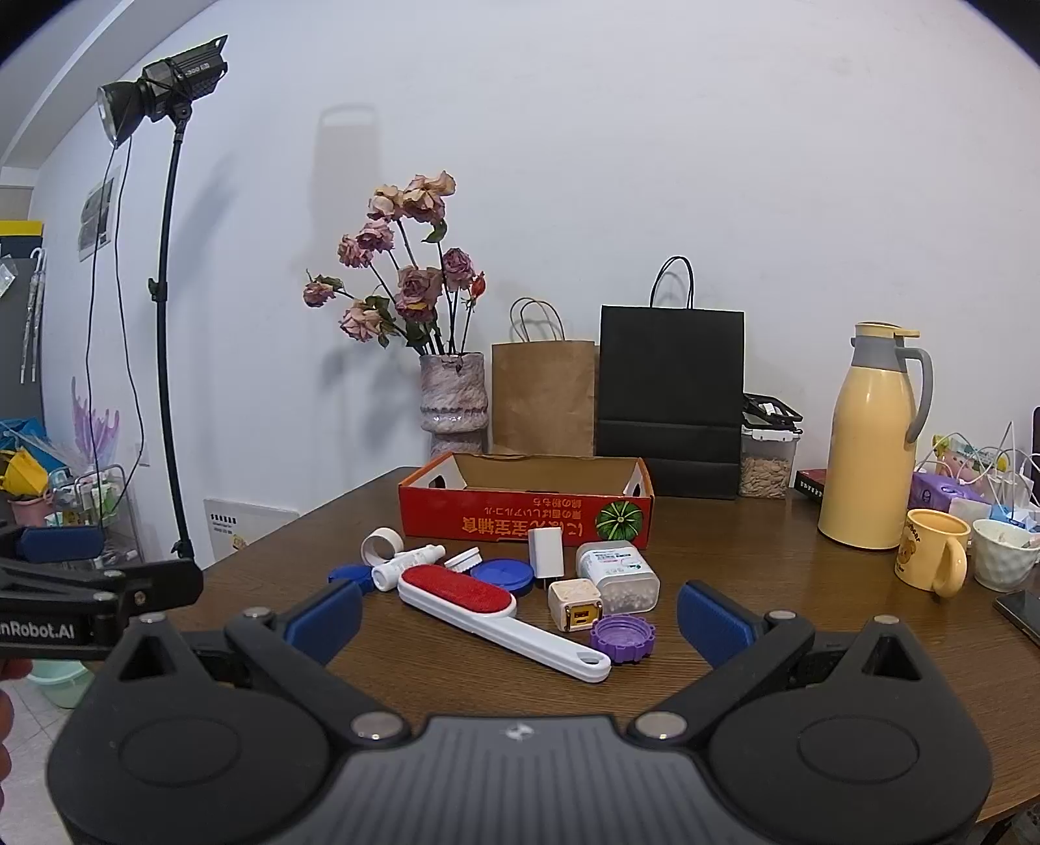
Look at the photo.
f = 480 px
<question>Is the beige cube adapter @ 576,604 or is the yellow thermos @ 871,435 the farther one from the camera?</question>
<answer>the yellow thermos</answer>
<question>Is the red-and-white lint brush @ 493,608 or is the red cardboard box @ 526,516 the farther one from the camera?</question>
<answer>the red cardboard box</answer>
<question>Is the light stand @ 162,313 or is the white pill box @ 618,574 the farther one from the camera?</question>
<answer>the light stand</answer>
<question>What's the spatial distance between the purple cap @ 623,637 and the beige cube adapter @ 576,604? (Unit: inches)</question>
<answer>about 2 inches</answer>
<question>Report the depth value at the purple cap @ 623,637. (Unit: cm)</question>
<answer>about 37 centimetres</answer>
